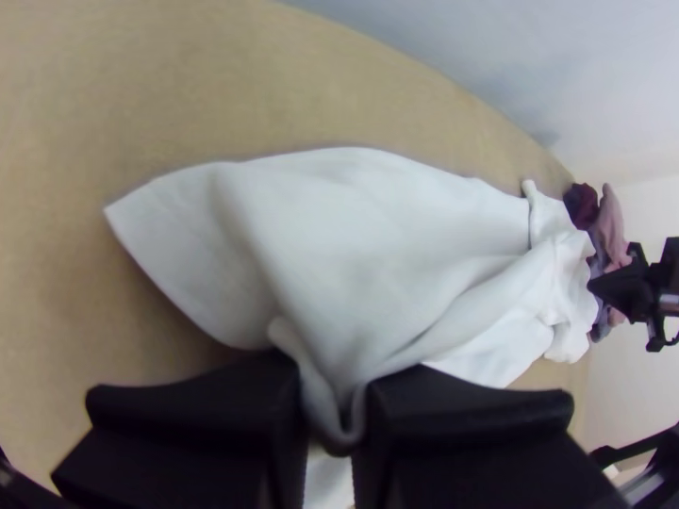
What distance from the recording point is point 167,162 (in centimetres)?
12.9

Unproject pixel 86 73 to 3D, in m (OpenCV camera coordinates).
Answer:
(-0.122, -0.090, 0.104)

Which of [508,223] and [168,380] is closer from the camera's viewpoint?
[168,380]

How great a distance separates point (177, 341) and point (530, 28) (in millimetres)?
428

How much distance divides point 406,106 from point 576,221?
495 millimetres

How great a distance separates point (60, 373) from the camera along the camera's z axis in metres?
0.090

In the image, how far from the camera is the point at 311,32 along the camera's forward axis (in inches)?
7.54

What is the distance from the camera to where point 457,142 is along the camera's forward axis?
0.928 ft

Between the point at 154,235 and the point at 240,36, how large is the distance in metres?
0.132

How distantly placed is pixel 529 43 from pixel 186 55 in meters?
0.375

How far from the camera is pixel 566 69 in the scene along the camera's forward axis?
0.328 m

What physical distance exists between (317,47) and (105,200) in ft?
0.551

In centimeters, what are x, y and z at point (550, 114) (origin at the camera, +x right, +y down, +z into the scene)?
(40.3, -26.7, 48.3)

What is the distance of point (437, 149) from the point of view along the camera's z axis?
0.844 ft

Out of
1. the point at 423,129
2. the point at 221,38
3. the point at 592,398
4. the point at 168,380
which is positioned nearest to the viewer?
the point at 168,380

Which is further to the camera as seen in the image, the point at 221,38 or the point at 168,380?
the point at 221,38

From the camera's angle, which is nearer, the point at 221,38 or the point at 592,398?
the point at 221,38

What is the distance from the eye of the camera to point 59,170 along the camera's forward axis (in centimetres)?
9.8

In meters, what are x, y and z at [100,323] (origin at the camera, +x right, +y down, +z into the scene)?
(-0.098, 0.028, 0.105)

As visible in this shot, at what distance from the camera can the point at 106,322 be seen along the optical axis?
0.107 meters

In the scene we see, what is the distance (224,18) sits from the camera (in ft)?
0.499

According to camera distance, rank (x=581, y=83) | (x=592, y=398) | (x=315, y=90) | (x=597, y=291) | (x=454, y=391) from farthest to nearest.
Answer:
(x=592, y=398), (x=581, y=83), (x=597, y=291), (x=315, y=90), (x=454, y=391)

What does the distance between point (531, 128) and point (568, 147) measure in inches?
9.70
